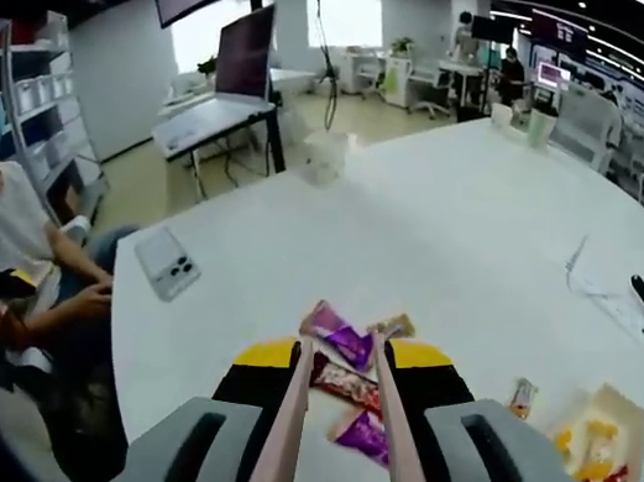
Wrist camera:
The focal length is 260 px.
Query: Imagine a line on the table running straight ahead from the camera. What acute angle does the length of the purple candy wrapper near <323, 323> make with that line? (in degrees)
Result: 38
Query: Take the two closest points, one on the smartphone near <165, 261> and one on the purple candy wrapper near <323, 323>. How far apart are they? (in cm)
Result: 15
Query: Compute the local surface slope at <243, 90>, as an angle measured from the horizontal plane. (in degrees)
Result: 76
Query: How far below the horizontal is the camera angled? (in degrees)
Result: 44
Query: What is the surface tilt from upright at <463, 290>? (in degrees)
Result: 90
